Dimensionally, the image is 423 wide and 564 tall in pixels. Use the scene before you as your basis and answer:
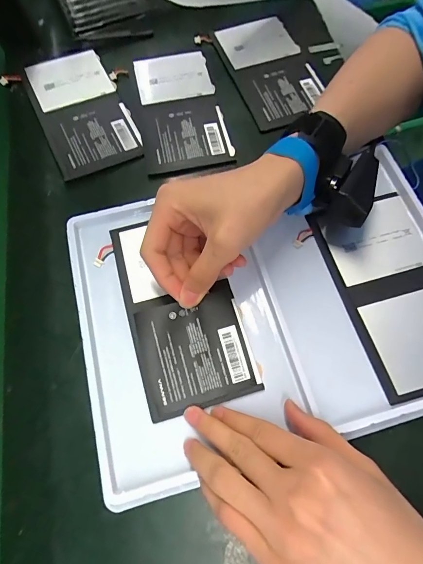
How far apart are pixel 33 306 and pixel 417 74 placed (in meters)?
0.393

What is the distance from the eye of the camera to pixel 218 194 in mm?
245

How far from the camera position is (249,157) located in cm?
35.4

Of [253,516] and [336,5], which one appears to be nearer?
[253,516]

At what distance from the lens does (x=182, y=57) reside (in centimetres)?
40.3

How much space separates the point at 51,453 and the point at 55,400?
1.49 inches

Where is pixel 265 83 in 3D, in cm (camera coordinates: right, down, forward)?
(6.0, -22.1, 38.4)

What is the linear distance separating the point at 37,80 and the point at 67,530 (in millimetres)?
430

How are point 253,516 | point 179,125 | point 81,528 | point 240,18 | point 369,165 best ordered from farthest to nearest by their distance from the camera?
point 240,18
point 179,125
point 369,165
point 81,528
point 253,516

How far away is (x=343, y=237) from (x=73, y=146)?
0.924 feet

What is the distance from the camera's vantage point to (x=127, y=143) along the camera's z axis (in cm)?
35.8

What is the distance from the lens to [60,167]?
1.136ft

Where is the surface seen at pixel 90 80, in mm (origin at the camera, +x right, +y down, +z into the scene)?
(-137, -228, 390)

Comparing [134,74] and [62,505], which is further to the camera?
[134,74]

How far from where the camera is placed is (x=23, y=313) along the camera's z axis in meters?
0.296

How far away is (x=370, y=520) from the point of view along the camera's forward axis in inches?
6.71

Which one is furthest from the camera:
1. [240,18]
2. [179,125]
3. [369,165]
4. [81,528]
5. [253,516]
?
[240,18]

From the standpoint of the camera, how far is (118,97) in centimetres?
38.2

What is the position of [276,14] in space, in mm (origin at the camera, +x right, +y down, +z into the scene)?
(76, -309, 398)

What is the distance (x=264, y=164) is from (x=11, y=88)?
0.320 m

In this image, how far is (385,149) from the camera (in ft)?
1.105

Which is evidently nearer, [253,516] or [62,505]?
[253,516]

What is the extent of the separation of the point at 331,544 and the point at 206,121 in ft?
1.190
